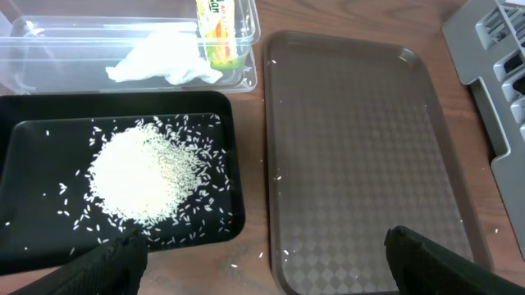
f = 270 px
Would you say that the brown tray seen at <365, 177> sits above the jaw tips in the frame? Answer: Yep
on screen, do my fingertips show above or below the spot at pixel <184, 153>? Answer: Below
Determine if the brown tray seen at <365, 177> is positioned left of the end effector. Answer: Nope
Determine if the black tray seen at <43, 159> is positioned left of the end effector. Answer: Yep
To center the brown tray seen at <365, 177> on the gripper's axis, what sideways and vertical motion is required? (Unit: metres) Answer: 0.144 m right / 0.132 m down
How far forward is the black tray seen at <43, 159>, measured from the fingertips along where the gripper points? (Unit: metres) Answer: Roughly 0.199 m
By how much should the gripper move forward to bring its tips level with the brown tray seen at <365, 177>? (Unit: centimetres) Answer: Roughly 25.1 cm
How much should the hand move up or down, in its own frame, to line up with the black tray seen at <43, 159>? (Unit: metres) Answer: 0.075 m down
